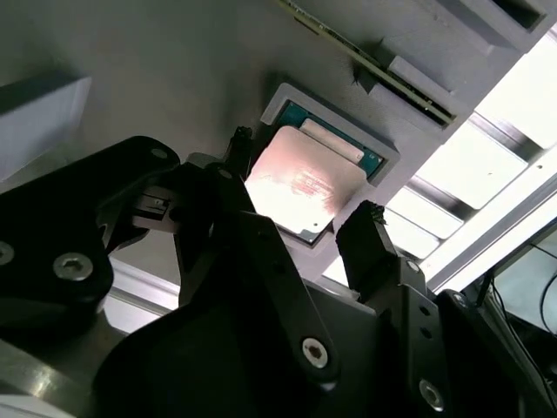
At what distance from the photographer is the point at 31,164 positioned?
6.41 inches

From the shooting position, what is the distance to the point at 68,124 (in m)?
0.15

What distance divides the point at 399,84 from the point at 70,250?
10.4cm

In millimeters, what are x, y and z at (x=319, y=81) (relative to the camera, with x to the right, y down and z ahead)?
(17, -50, 137)

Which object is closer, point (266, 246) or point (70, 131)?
point (266, 246)

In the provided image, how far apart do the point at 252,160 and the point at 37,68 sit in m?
0.10

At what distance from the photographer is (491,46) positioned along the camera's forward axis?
0.13m

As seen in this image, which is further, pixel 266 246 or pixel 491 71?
pixel 491 71

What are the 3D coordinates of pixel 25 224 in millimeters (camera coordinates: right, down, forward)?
(-48, 3, 65)

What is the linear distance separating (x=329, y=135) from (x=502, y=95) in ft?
0.25

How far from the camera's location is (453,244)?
18.9 centimetres

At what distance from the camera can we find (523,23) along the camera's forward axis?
0.10 meters

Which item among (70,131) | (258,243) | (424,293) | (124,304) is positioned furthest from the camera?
(124,304)

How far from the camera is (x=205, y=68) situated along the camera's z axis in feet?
0.45

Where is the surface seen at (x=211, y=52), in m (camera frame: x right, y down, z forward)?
(-0.025, -0.060, 0.133)

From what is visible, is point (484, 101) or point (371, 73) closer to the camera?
point (371, 73)

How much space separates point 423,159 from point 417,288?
70 millimetres

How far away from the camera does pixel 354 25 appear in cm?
12.6

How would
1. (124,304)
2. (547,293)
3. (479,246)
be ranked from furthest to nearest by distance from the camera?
(547,293) > (124,304) > (479,246)

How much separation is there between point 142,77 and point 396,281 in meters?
0.12

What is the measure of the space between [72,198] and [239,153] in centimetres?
6.5

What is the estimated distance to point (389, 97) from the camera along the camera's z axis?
11.7 cm

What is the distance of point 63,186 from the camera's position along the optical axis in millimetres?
77
